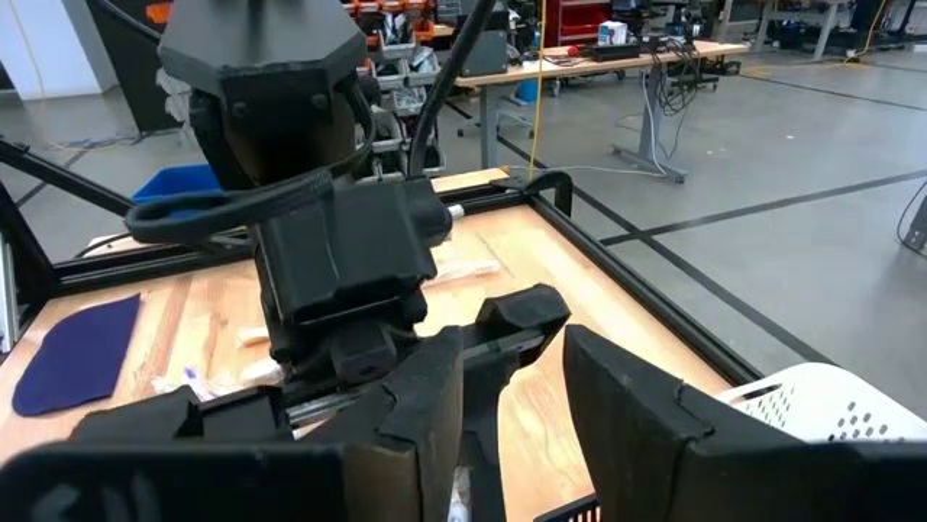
- Check whether the white basket near (816, 400) lies right of the TCP.
= yes
- If the end effector travels 10 cm straight along where it's pointed, does it stop short of the white basket near (816, 400)?
= yes
